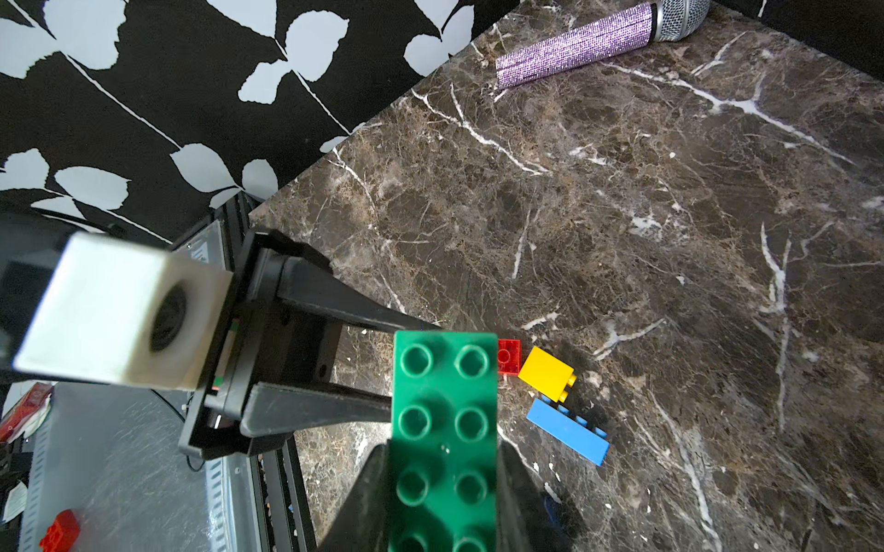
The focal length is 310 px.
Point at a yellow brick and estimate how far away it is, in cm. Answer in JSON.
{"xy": [548, 374], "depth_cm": 28.0}
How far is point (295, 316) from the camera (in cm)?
16.0
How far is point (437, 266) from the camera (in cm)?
39.1
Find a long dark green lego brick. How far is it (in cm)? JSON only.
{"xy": [443, 443], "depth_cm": 8.9}
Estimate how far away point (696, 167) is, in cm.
32.6
